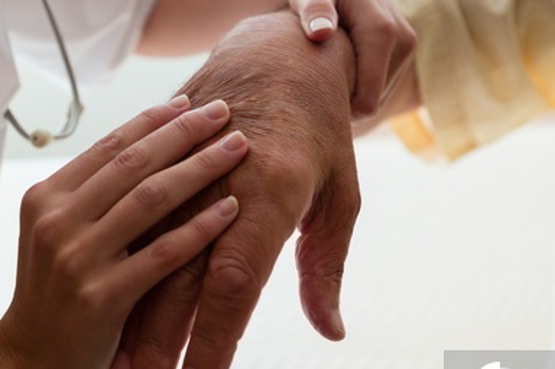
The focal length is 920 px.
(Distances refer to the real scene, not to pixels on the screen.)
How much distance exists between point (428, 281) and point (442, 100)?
0.42 meters

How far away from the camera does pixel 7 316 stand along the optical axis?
66 cm

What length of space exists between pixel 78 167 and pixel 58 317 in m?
0.12

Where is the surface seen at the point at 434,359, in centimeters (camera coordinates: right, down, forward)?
(21, 24, 128)

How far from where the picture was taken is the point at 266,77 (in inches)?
32.6

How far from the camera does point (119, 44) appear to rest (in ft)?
3.75

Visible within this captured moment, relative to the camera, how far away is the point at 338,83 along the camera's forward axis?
2.86ft

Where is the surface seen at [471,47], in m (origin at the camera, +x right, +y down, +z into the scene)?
(0.22, -0.16, 1.08)

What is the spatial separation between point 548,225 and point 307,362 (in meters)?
0.57

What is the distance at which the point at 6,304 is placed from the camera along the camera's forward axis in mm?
1285

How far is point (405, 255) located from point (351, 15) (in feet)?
2.06

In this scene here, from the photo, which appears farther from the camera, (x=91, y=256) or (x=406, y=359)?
(x=406, y=359)

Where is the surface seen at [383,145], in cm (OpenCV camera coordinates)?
(22, -8, 194)

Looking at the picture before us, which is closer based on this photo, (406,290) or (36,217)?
(36,217)

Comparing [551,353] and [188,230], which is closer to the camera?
[188,230]

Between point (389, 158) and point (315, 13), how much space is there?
3.06ft

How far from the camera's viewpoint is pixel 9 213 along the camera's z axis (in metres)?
1.50

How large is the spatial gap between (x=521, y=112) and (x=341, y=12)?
0.30 meters

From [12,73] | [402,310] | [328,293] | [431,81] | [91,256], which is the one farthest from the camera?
[402,310]

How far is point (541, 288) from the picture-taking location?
143 cm

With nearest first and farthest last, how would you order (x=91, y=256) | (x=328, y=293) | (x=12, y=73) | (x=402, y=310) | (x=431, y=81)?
(x=91, y=256) → (x=328, y=293) → (x=12, y=73) → (x=431, y=81) → (x=402, y=310)

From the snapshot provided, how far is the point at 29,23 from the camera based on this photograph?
42.6 inches

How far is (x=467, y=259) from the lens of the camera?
4.88 ft
